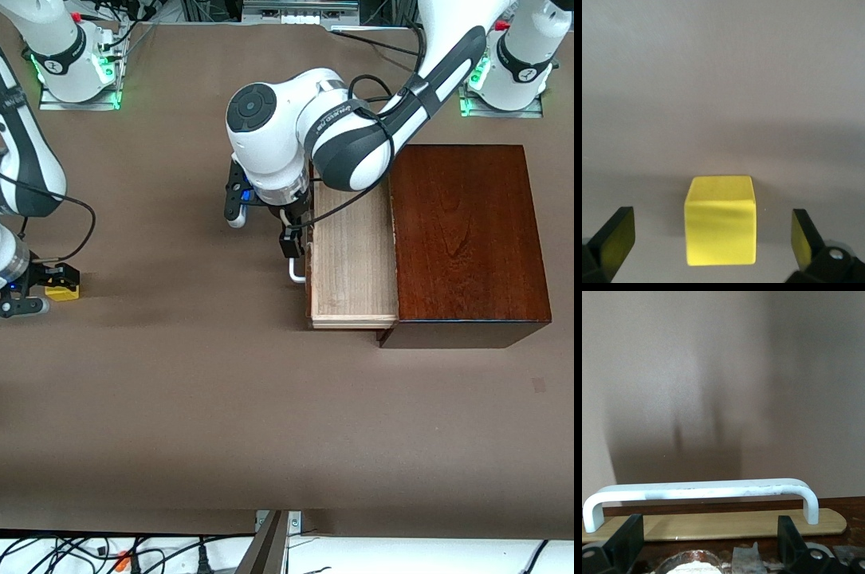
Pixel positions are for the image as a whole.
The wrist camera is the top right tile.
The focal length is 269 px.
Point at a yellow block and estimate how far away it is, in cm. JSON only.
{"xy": [720, 219], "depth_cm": 18.3}
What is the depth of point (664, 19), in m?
0.207
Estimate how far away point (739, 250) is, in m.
0.185
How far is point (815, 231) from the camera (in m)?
0.122
